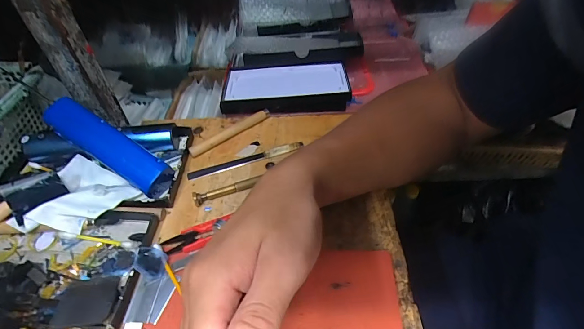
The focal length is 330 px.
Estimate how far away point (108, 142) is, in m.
0.298
